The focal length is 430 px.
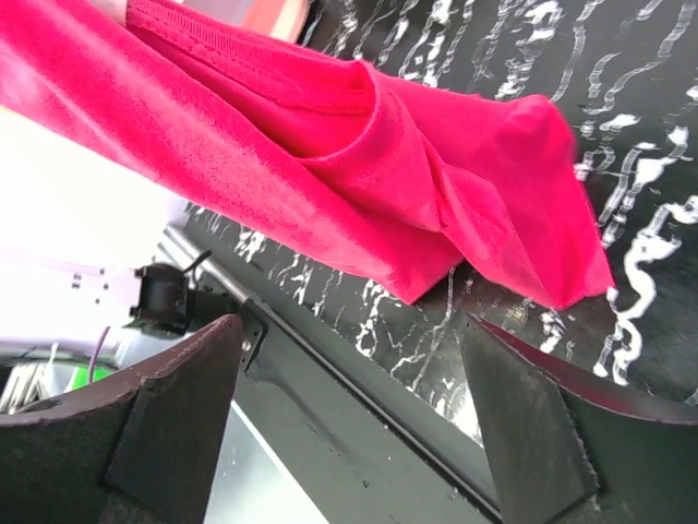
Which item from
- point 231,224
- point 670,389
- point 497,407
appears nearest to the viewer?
point 497,407

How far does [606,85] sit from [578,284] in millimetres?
175

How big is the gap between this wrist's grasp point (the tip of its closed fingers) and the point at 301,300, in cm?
39.3

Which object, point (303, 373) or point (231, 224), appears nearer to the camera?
point (303, 373)

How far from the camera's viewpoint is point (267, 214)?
176 mm

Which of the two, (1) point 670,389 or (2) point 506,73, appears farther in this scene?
(2) point 506,73

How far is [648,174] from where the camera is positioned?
0.32 m

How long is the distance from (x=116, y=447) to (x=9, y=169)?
0.77 m

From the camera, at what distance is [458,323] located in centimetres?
39.2

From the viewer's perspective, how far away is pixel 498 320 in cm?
36.8

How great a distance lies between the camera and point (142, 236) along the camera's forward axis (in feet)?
2.68

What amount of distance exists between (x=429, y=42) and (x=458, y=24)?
38 mm

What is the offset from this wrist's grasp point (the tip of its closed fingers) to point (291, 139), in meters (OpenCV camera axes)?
(-0.025, -0.074, 0.035)

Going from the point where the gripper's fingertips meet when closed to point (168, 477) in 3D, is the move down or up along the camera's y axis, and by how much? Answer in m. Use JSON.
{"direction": "down", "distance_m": 0.025}

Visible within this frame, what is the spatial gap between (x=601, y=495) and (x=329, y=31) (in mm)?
687

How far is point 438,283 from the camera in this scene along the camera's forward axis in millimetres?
413

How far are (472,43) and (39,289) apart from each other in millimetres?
517

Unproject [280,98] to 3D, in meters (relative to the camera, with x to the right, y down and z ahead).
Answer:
(-0.030, -0.070, 0.179)

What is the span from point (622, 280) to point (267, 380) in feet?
1.32

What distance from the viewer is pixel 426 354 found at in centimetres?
40.6

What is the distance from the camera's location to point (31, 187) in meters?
0.67

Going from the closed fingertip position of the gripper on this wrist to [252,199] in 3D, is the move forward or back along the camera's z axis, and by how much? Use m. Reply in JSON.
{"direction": "forward", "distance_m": 0.020}

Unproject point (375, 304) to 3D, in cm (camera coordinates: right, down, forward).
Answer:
(2.4, 4.0, 45.9)

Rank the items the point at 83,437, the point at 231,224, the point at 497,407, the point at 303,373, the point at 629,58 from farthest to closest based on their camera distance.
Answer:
the point at 231,224, the point at 303,373, the point at 629,58, the point at 497,407, the point at 83,437

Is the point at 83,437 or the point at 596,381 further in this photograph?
the point at 596,381

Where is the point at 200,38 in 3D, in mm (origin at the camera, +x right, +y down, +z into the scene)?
(-59, -88, 163)

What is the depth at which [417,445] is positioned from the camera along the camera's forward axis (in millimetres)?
395
